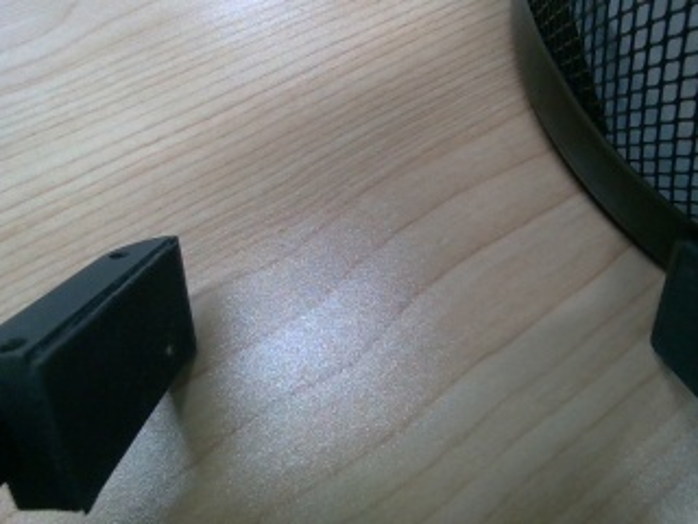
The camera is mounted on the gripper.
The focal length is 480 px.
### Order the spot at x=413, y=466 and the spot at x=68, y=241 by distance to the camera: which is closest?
The spot at x=413, y=466 is the nearer one.

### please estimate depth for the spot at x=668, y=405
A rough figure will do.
116 mm.

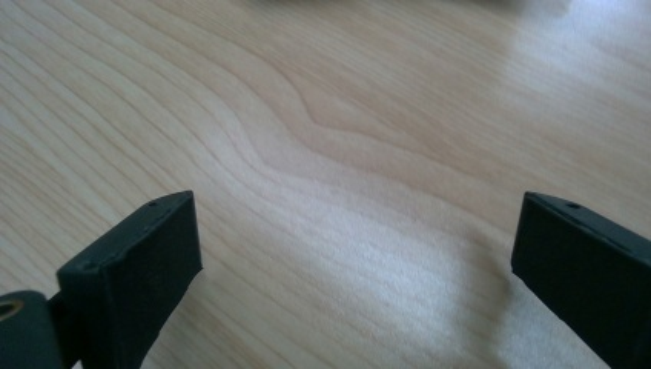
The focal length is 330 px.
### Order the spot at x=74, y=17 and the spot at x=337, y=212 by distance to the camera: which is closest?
The spot at x=337, y=212 is the nearer one.

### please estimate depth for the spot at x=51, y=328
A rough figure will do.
48 mm.

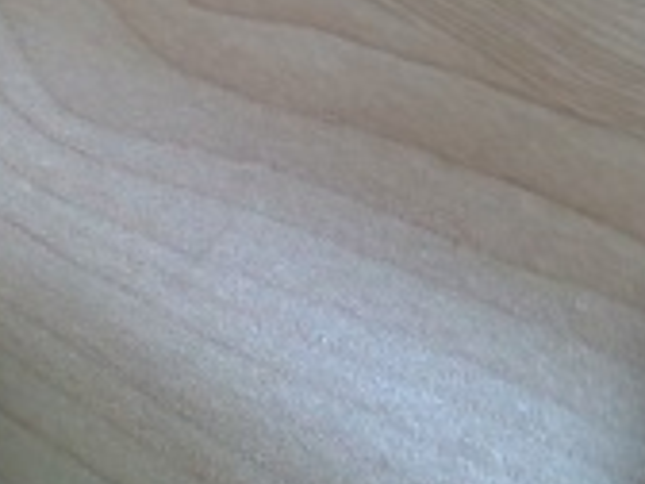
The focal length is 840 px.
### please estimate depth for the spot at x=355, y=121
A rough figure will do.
117 mm.

